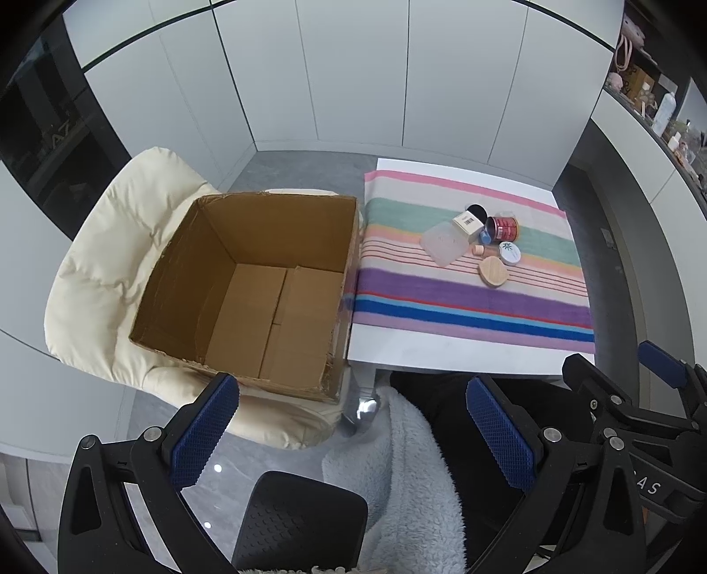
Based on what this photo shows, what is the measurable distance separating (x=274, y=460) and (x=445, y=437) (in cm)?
68.1

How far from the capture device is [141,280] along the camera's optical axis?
1.491ft

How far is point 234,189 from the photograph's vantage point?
52.35 inches

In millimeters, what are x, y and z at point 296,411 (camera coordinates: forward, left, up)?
(415, 91, -187)

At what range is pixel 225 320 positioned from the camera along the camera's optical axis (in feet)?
1.75

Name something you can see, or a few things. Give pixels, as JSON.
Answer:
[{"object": "cream chair", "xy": [111, 265]}]

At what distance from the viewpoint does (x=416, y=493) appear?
0.29m

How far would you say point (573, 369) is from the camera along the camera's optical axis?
0.357ft

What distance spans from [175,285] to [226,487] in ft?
2.57

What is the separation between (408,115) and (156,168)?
3.717 ft

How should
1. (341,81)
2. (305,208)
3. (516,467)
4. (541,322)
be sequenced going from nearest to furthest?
(516,467) < (305,208) < (541,322) < (341,81)

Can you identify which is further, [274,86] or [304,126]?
[304,126]

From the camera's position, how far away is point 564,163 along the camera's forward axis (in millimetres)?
975

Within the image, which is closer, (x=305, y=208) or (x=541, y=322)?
(x=305, y=208)

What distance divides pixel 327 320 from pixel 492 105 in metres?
1.21

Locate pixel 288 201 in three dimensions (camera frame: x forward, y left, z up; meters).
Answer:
(0.399, 0.099, 0.152)

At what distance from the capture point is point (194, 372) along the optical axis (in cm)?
43.5

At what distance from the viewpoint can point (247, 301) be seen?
0.55 m
